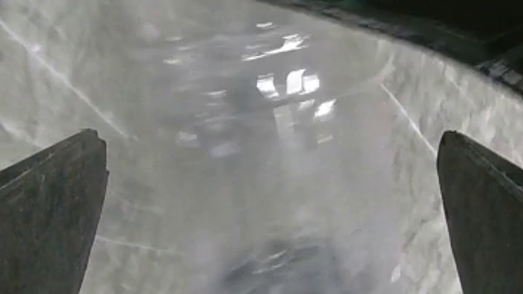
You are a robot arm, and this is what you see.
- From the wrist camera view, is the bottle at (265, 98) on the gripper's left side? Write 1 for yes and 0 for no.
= 1
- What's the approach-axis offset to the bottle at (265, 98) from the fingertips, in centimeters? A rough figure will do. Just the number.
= 13
